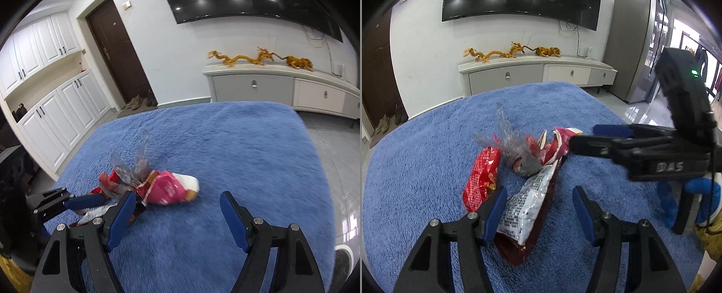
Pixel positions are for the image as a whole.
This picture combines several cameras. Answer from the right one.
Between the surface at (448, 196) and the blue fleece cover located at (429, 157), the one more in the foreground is the surface at (448, 196).
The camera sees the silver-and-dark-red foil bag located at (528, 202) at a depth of 9.5 centimeters.
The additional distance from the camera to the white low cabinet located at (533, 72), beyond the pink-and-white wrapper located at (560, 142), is 79.8 centimeters.
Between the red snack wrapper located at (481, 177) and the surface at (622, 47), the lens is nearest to the red snack wrapper located at (481, 177).
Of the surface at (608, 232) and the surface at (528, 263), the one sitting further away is the surface at (528, 263).
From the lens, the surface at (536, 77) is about 100.7 centimeters away.
